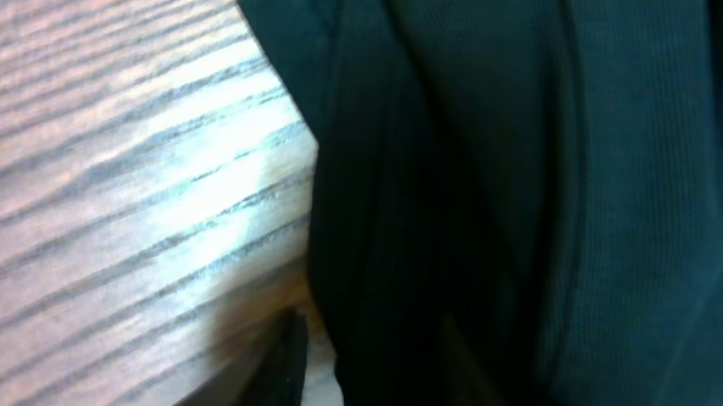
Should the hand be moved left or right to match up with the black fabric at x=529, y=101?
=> right
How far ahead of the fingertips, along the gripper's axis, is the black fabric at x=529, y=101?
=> 0.7 cm
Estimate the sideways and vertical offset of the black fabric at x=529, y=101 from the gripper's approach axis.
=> 3.2 cm right and 5.3 cm up
